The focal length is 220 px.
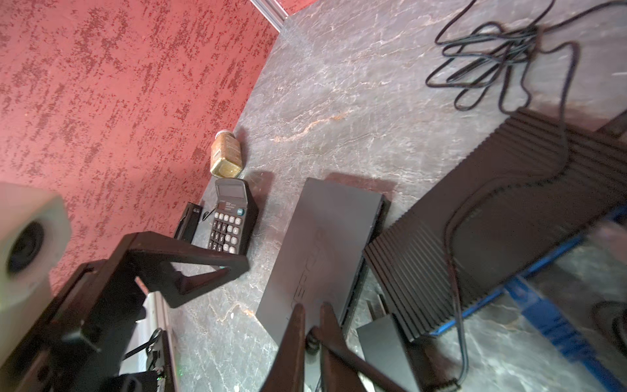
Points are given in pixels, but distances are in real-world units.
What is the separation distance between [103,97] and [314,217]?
1.778 feet

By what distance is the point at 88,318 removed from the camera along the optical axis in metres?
0.116

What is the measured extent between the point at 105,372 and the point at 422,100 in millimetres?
310

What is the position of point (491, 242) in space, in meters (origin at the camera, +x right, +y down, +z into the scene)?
(0.104, 0.028, 0.126)

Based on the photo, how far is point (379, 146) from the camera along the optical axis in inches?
9.41

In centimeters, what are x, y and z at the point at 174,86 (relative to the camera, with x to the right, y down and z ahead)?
(-32.7, -23.3, 53.4)

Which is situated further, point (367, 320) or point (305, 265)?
point (305, 265)

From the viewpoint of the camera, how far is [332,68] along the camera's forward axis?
35.3 cm

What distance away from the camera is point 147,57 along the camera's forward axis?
1.613 feet

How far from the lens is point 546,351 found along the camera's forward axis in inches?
4.68

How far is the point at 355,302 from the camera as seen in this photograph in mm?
199

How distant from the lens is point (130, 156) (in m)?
0.518

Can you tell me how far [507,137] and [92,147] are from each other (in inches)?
27.04

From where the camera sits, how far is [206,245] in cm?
45.9

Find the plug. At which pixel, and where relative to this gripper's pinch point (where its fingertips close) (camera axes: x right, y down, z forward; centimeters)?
[313,336], offset (0.2, -0.2, -1.7)

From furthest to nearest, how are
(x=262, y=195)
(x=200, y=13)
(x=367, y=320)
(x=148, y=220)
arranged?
(x=148, y=220) → (x=200, y=13) → (x=262, y=195) → (x=367, y=320)

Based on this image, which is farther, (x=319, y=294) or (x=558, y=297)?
(x=319, y=294)

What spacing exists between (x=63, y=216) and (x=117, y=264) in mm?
62
